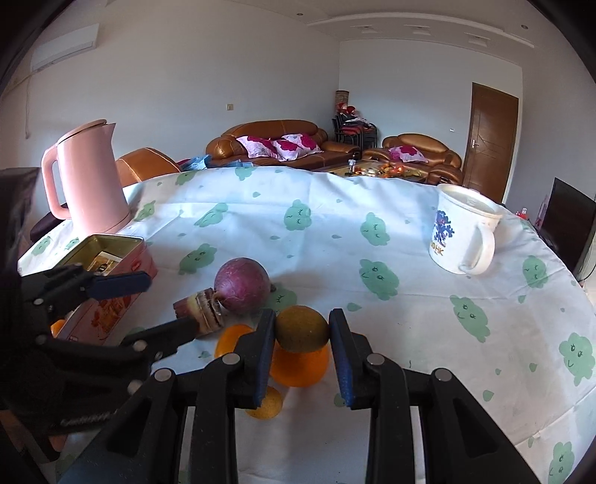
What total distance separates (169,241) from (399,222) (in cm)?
35.8

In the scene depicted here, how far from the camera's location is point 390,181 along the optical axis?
363 millimetres

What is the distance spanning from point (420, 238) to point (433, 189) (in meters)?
0.111

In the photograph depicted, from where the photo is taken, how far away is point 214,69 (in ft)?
6.337

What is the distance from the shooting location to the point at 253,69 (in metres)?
2.293

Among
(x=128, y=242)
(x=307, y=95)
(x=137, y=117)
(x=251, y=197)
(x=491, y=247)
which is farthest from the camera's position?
(x=307, y=95)

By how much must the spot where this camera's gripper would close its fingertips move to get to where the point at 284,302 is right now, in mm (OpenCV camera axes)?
(-17, 7, 87)

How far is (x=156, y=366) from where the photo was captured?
0.146 metres

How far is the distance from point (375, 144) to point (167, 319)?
14.531 feet

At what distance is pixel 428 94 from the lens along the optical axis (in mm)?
2701

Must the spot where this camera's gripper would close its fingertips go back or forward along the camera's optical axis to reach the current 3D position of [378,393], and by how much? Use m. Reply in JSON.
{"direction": "back", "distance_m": 0.067}

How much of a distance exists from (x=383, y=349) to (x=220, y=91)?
10.146 ft

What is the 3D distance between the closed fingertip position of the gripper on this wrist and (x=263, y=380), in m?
0.056

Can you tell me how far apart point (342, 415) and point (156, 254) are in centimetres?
29.8

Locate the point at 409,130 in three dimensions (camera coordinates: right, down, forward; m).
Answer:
(1.914, -2.222, 3.256)

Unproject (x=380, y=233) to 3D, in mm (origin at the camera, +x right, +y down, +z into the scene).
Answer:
(121, -34, 332)

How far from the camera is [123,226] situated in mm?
361

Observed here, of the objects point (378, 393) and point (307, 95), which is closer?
point (378, 393)

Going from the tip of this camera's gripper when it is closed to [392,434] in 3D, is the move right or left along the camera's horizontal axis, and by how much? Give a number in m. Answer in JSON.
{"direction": "right", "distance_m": 0.023}

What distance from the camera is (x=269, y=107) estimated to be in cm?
279.4

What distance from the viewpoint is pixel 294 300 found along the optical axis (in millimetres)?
218

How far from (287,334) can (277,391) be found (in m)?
0.053

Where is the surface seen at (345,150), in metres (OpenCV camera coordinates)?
(0.666, -1.584, 3.119)

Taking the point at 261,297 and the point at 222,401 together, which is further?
the point at 261,297

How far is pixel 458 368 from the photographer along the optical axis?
14.5 centimetres

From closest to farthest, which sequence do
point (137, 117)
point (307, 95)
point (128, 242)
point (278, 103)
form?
point (128, 242) < point (137, 117) < point (278, 103) < point (307, 95)

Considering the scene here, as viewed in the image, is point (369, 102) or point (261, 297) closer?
point (261, 297)
